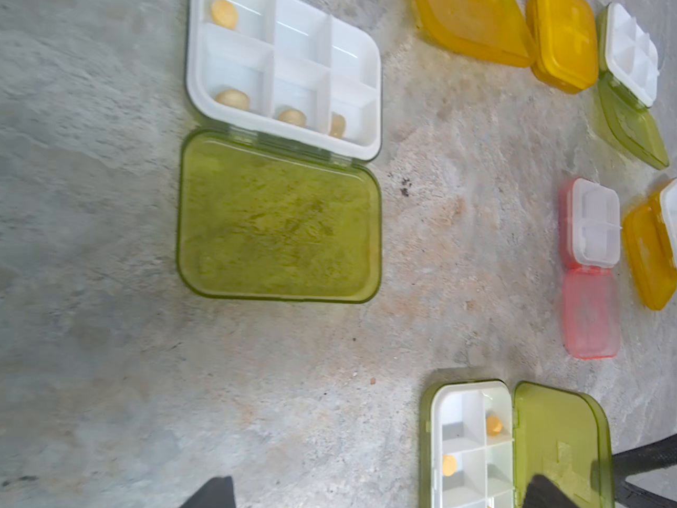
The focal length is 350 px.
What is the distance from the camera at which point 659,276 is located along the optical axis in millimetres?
326

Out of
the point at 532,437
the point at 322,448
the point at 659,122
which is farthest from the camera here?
the point at 659,122

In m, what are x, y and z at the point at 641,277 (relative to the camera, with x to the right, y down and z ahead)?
(0.295, 0.021, 0.310)

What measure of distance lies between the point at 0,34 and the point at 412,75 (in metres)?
0.184

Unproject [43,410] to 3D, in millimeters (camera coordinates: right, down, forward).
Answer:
(-102, 52, 131)

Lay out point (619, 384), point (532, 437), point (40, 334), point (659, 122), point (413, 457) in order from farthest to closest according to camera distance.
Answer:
point (659, 122)
point (619, 384)
point (532, 437)
point (413, 457)
point (40, 334)

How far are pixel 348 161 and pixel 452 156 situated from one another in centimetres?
8.1

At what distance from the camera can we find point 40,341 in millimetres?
134

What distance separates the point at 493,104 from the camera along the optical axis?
0.831 ft

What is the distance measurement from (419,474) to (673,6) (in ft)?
2.007

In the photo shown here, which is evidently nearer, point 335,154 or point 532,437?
point 335,154

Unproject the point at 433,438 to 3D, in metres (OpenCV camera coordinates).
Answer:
(0.054, 0.098, 0.187)

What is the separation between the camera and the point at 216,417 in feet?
0.496

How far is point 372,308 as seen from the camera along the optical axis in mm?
189

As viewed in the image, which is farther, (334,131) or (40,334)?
(334,131)

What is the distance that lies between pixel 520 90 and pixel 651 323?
26.2 cm

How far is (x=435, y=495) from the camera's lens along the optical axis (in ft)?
0.594

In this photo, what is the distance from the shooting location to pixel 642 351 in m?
0.306

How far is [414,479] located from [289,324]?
0.110 metres

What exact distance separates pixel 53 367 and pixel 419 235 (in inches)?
6.84

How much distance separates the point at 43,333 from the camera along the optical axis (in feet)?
0.443

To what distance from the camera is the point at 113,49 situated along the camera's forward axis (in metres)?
0.159

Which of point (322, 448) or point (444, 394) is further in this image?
point (444, 394)
